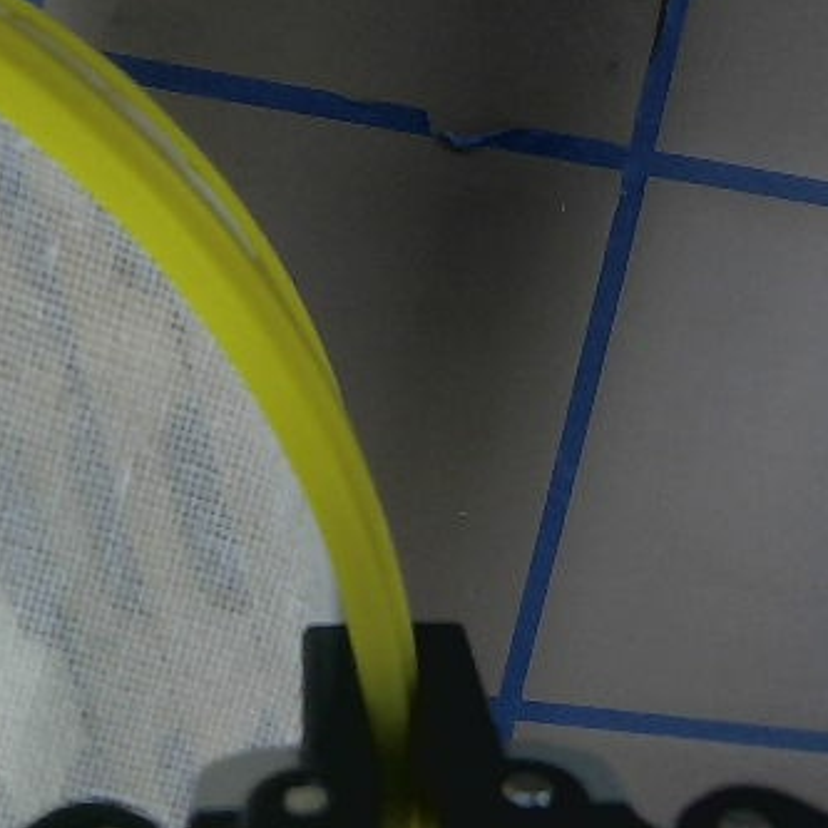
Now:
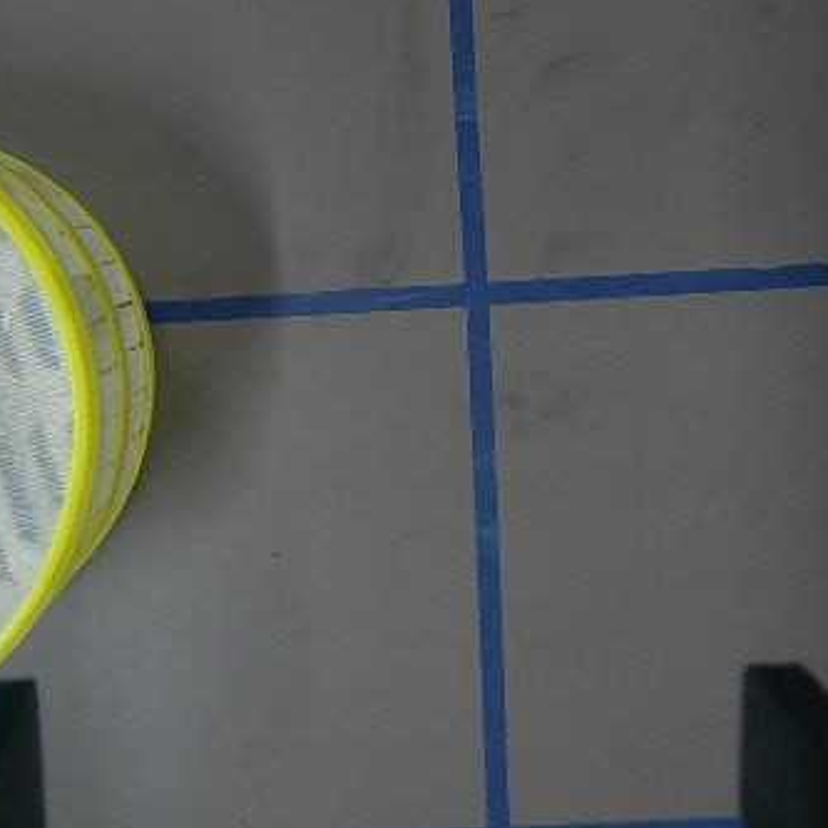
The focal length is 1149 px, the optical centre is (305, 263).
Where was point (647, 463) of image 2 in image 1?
hidden
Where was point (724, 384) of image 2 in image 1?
[282, 215]
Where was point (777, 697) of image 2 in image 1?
on the gripper
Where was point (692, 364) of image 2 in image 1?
[252, 186]
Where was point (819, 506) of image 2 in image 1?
[352, 365]
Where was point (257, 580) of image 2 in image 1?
out of view
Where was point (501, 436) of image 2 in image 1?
hidden
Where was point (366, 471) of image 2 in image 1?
out of view
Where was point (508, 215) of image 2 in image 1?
out of view
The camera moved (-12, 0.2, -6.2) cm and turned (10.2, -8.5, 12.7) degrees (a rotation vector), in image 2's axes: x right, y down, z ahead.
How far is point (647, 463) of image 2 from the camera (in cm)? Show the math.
Same point in image 1: hidden, so can't triangulate
Depth by eye ≈ 49.7 cm
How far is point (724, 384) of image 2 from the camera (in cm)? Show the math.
Same point in image 1: (282, 215)
Lens distortion: small
Without the rotation = (282, 215) rotated by (-10.2, 8.5, -12.7) degrees = (466, 407)
Shift in x = 466 - 724 = -258 px
Pixels from centre = 466 - 305 = 161 px
Depth = (focal length * move right - pixels from centre * move ahead) / shift = (1149 * (-12) - 161 * (-6.2)) / (-258) = (-13788 - (-998.2)) / (-258) = -12789.8 / (-258) = 49.6 cm
